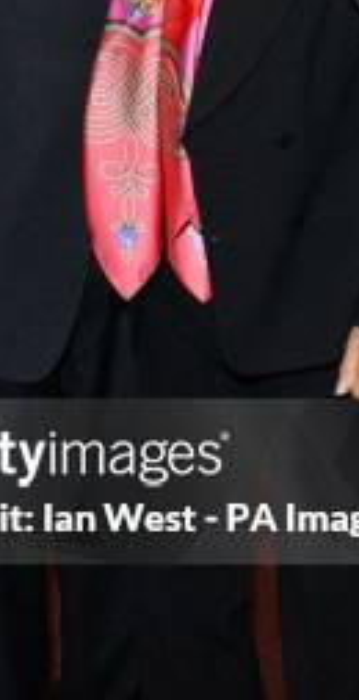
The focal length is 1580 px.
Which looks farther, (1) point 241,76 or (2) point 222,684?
(2) point 222,684

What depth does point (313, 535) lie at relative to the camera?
1999 millimetres

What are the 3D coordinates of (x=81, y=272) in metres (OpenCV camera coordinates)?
(-0.13, -0.10, 2.08)

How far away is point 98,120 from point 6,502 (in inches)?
24.4

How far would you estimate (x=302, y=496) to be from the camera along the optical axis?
2037 mm

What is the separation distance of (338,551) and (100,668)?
24.5 inches

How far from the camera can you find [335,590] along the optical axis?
2.02 meters

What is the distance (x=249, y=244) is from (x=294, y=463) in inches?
12.4

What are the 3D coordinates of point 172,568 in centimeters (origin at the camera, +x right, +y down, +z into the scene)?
(-1, 28, 209)

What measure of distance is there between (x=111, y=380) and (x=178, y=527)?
236 millimetres

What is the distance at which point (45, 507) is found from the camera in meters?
2.30

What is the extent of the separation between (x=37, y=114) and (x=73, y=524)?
0.63 metres

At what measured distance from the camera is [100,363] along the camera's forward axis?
222cm

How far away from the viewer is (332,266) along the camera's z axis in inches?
75.9

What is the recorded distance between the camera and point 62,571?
244 centimetres

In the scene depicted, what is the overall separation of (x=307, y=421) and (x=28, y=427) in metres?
0.42

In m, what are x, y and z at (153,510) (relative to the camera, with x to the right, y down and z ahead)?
(-0.04, 0.22, 2.17)

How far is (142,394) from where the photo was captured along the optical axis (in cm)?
215

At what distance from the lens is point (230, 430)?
2040 mm

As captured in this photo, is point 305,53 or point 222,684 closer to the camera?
point 305,53
